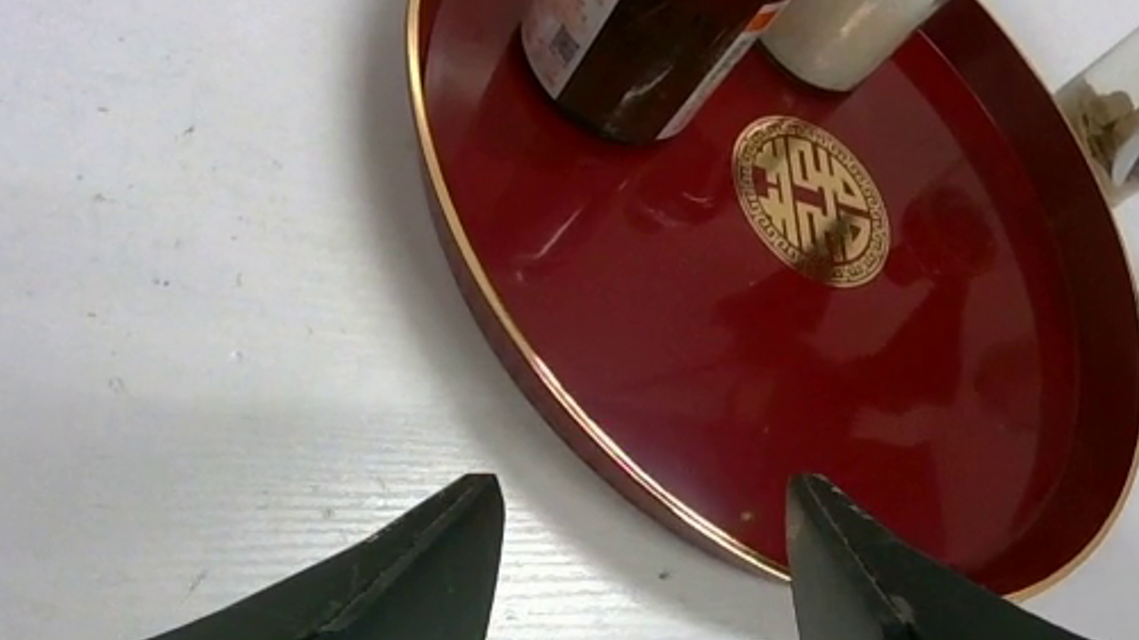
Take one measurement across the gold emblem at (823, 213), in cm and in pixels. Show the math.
Actual size ≈ 7.0 cm
Edges: (742, 132), (880, 271)
Apparent size = √((880 - 742)² + (271 - 132)²) = 196 px
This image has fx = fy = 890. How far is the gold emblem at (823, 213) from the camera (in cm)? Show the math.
Distance from the camera = focal length · actual size / apparent size = 890 · 7.0 / 196 = 31.8 cm
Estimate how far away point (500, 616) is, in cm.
21.0
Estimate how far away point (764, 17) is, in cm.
23.7
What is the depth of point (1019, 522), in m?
0.309
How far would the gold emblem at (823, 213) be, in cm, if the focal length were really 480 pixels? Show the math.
Distance from the camera = focal length · actual size / apparent size = 480 · 7.0 / 196 = 17.1 cm
